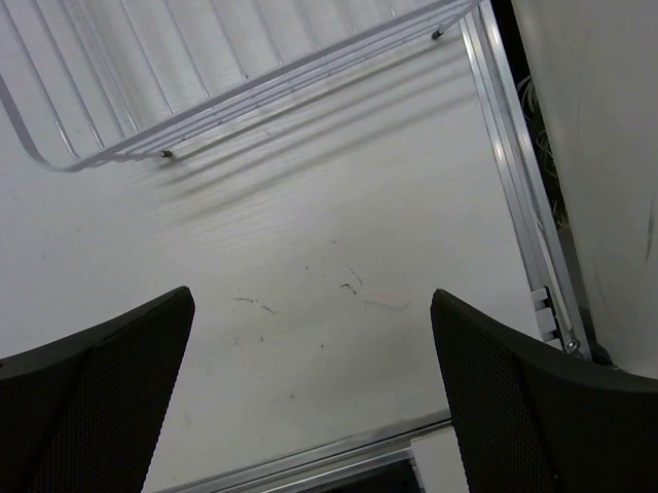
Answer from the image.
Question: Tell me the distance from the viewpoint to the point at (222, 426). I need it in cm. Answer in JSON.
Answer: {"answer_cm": 34.8}

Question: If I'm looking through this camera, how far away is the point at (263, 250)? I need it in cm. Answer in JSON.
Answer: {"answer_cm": 33.4}

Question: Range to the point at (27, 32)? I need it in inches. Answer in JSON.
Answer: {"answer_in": 12.5}

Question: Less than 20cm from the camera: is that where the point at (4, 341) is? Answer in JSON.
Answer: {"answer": false}

